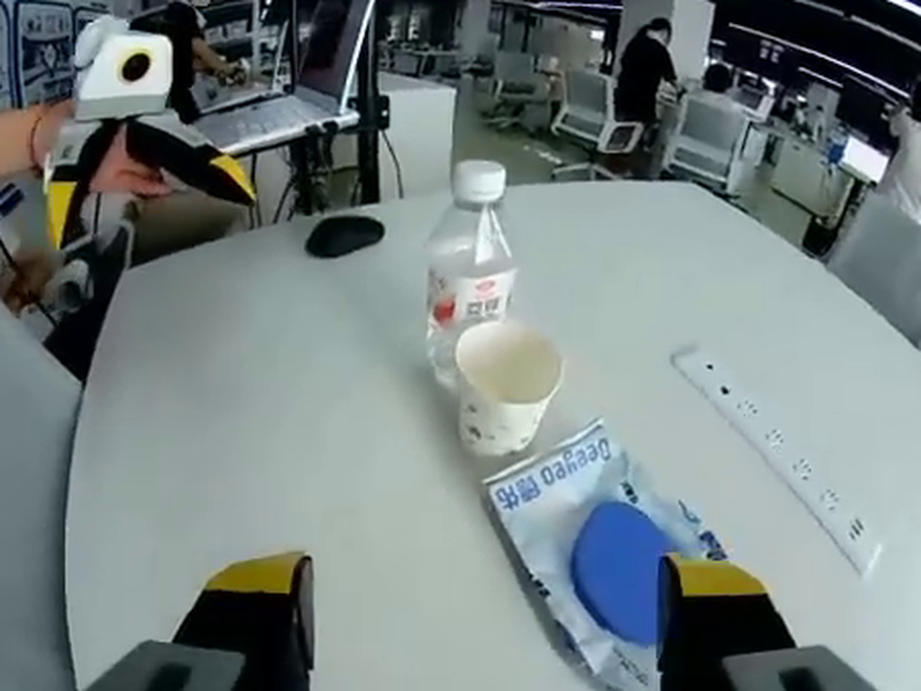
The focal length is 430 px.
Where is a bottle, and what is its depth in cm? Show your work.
Position in the image: (473, 268)
Edge pixels: (428, 273), (513, 275)
Span in the image = sqrt((513 - 428)^2 + (275 - 273)^2) = 85 px
Physical span ≈ 5.7 cm
Distance from the camera = focal length * physical span / span in the image = 430 * 5.7 / 85 = 28.8 cm
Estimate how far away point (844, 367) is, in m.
0.42
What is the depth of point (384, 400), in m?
0.33
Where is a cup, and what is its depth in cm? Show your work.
Position in the image: (508, 365)
Edge pixels: (507, 320), (514, 450)
Span in the image = sqrt((514 - 507)^2 + (450 - 320)^2) = 130 px
Physical span ≈ 8.6 cm
Distance from the camera = focal length * physical span / span in the image = 430 * 8.6 / 130 = 28.4 cm
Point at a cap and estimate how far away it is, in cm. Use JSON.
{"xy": [477, 178], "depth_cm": 23.4}
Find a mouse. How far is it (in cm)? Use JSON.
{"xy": [337, 237], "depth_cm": 48.1}
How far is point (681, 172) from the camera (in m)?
2.45
